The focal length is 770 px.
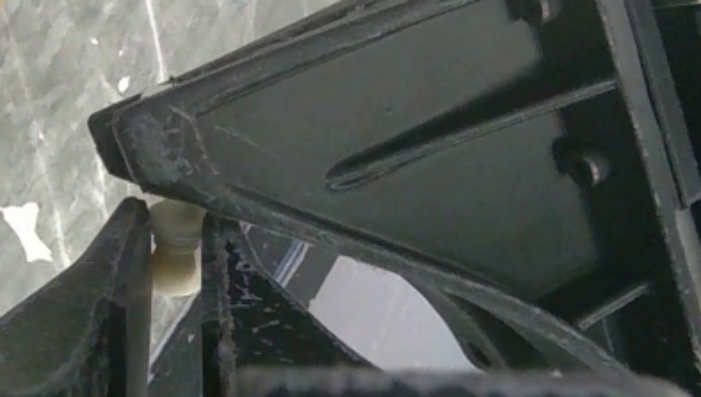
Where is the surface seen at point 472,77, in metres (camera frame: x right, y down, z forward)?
(0.020, -0.021, 0.133)

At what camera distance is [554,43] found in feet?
0.442

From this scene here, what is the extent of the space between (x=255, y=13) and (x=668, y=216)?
323 millimetres

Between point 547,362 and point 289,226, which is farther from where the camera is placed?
point 547,362

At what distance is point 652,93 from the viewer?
13.6 centimetres

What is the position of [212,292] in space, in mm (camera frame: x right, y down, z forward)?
(-18, 12, 98)

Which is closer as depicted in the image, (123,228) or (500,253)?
(123,228)

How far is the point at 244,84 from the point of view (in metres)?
0.121

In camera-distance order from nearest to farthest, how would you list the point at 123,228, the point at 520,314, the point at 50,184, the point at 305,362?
1. the point at 305,362
2. the point at 123,228
3. the point at 520,314
4. the point at 50,184

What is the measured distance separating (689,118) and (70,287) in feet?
0.354

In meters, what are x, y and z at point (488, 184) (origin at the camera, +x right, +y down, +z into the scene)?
(0.023, -0.003, 0.140)

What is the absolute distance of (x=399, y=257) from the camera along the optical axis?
0.134m

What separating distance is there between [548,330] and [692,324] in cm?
2.6

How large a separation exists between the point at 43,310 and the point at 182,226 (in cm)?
4.0

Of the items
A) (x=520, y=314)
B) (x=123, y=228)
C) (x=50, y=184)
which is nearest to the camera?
(x=123, y=228)

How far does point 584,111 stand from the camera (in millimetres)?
138

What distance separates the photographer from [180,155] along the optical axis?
0.120m

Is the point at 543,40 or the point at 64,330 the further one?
the point at 543,40

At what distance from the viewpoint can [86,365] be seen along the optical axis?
2.73 inches

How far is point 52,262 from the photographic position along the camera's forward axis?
0.344 meters

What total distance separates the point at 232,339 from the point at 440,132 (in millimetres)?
64

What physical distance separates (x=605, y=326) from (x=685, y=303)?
0.014m

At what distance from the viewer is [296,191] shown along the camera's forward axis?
128mm
